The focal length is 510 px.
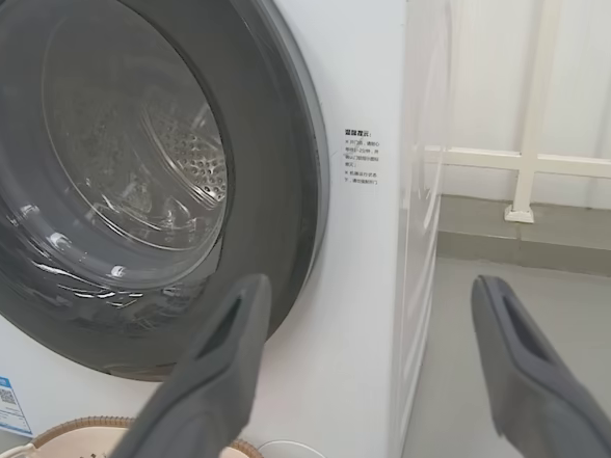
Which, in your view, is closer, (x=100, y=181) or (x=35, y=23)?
(x=35, y=23)

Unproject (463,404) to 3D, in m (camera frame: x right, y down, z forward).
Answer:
(0.244, 0.271, 0.784)

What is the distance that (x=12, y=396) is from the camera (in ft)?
2.40

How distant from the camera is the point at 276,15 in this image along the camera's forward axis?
381 millimetres

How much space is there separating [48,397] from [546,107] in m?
1.07

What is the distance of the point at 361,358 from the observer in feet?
1.65

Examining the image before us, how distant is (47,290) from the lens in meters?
0.58

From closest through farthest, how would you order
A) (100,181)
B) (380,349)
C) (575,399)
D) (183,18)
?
(575,399) → (183,18) → (380,349) → (100,181)

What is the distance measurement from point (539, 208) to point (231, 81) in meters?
1.12

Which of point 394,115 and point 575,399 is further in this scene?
point 394,115

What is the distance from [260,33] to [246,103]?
0.06m

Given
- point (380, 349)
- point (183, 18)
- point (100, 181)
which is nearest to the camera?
point (183, 18)

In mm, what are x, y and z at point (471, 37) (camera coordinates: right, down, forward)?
(384, -447, 1142)

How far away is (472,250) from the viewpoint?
3.943 feet

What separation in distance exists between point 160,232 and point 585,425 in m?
0.55

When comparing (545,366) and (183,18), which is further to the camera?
(183,18)

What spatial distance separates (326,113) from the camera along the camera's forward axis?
414mm

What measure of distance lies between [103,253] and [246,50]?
34.1 cm

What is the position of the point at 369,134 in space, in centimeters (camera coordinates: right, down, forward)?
(5.1, -7.7, 40.8)

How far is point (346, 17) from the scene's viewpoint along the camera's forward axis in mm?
377

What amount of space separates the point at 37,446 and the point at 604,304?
1.01m

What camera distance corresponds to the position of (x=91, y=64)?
1.659 ft

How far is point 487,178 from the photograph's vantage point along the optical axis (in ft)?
4.22
